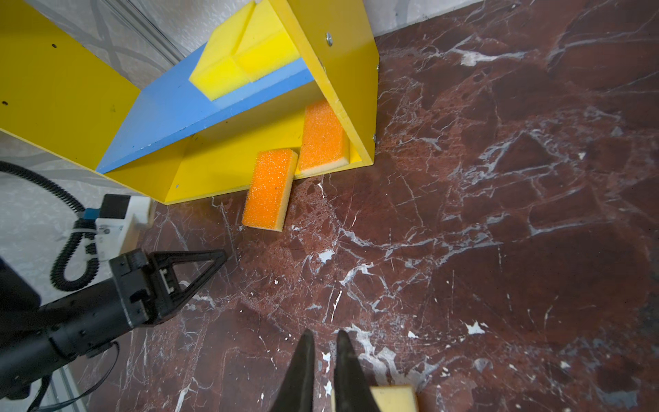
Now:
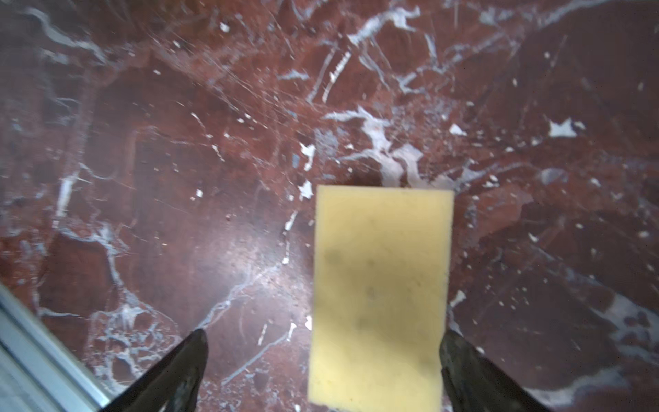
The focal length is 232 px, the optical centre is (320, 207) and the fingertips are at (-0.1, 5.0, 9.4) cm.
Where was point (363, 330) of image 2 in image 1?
out of view
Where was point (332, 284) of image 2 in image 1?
out of view
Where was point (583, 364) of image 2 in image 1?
out of view
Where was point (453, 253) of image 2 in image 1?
out of view
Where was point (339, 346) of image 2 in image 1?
out of view
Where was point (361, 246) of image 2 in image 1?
out of view
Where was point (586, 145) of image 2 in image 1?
[494, 339]
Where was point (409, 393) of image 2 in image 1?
out of view
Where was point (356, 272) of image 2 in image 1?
out of view
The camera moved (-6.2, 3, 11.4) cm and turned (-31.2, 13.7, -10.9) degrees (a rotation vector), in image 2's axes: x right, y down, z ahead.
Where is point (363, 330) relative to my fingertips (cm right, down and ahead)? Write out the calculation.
Match in image 1: out of view, so can't triangulate
Depth ≈ 12.5 cm
Right of the camera ≈ 2.3 cm
Down from the camera ≈ 6.2 cm
From the fingertips = (right, down, depth) − fingertips = (2.3, 6.2, 12.5) − (-0.1, 5.0, 9.4) = (2.4, 1.2, 3.1) cm
If I closed now, would that point be between the fingertips? no
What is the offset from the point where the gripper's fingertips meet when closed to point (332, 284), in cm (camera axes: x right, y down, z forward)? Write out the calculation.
Match in image 1: out of view, so can't triangulate
Depth ≈ 13.0 cm
Right of the camera ≈ 0.7 cm
Down from the camera ≈ 4.0 cm
From the fingertips = (right, down, depth) − fingertips = (0.7, 4.0, 13.0) − (-0.1, 5.0, 9.4) = (0.8, -1.0, 3.6) cm
If I closed now, would that point be between the fingertips? no
